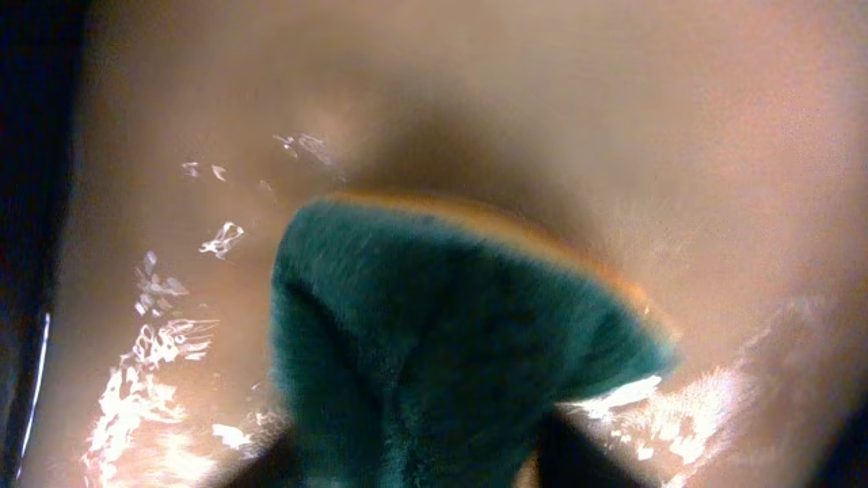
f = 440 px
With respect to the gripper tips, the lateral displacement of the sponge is 4 millimeters right.
